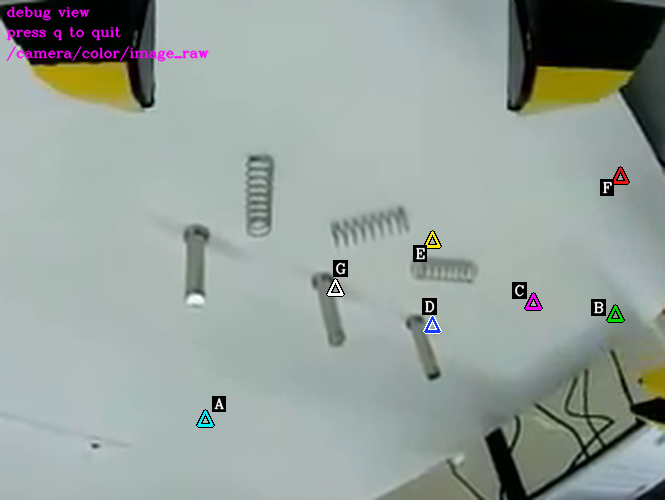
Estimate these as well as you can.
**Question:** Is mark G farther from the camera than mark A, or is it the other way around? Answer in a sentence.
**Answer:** Mark A sits farther back.

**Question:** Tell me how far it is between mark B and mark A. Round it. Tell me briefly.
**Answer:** ~47 centimeters

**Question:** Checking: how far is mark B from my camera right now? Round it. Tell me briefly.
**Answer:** About 48 centimeters.

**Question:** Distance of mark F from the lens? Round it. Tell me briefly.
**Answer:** About 34 centimeters from the camera.

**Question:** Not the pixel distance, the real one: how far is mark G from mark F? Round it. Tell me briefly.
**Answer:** approx 25 centimeters

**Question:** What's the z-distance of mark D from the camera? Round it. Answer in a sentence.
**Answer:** The depth is 42 centimeters.

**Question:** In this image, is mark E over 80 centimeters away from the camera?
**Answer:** No.

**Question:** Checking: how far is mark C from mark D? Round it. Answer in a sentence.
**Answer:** I get 10 centimeters.

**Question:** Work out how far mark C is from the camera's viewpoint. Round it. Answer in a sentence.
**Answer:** Its depth is about 43 centimeters.

